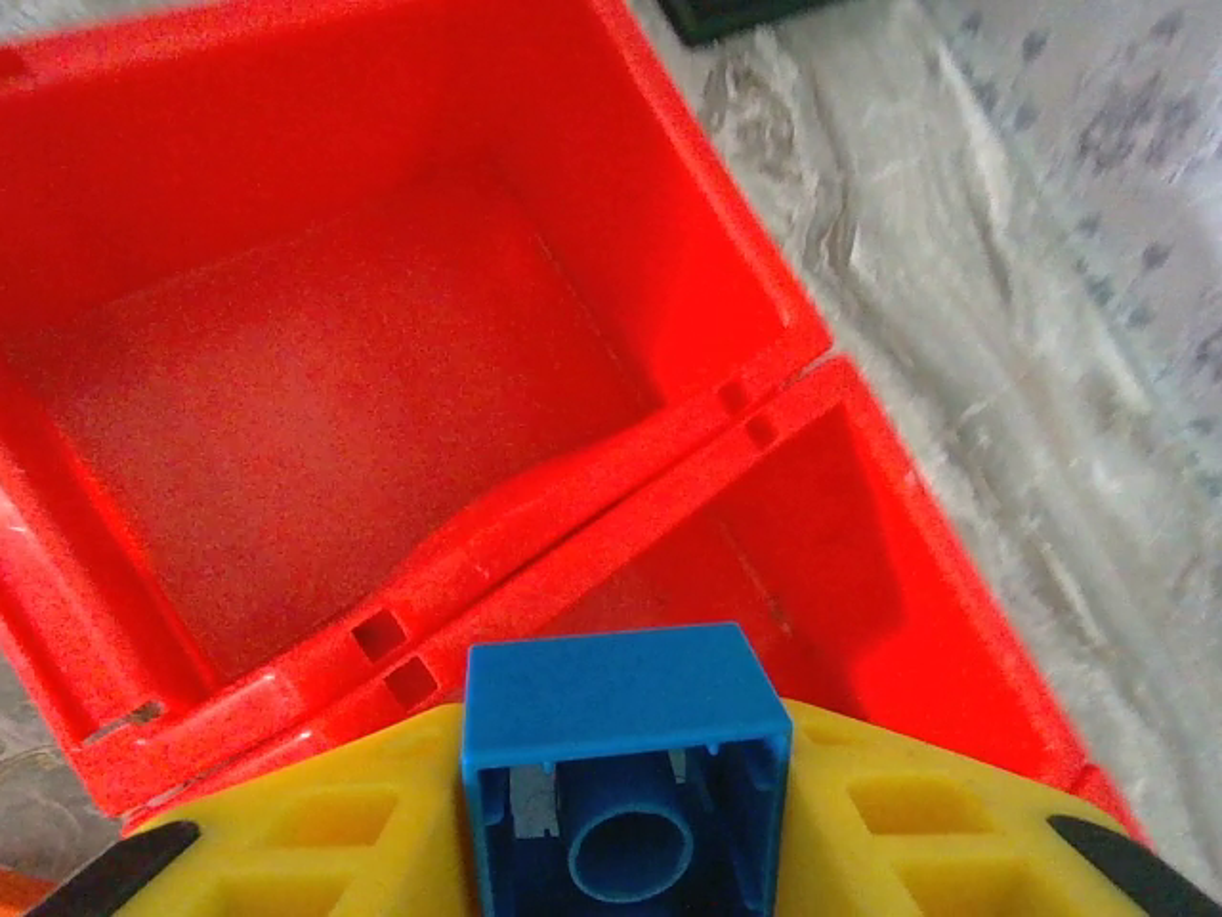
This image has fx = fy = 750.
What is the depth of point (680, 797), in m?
0.083
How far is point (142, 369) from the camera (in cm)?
18.6
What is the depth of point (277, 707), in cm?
11.9
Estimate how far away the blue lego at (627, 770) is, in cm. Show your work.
Physical span ≈ 3.1 cm
Edge pixels: (463, 770), (787, 770)
Span in pixels = 787 - 463 = 324 px
Distance from the camera = focal length * physical span / span in pixels = 750 * 3.1 / 324 = 7.2 cm
